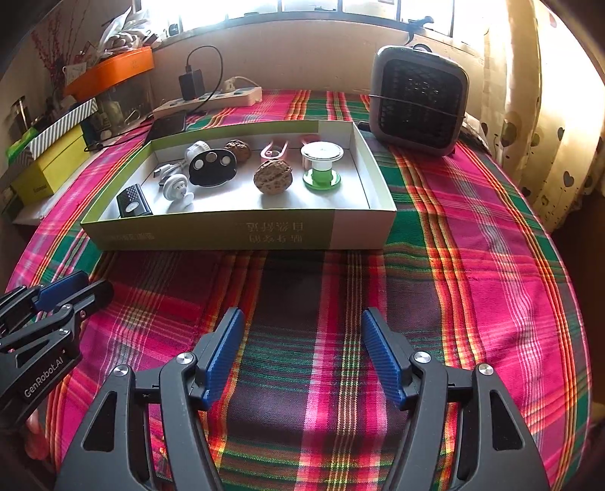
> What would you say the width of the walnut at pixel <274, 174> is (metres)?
0.030 metres
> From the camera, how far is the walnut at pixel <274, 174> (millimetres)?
171 millimetres
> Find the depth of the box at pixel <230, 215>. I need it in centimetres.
12.8 centimetres
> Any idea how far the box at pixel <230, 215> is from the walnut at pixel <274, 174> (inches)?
2.4 inches
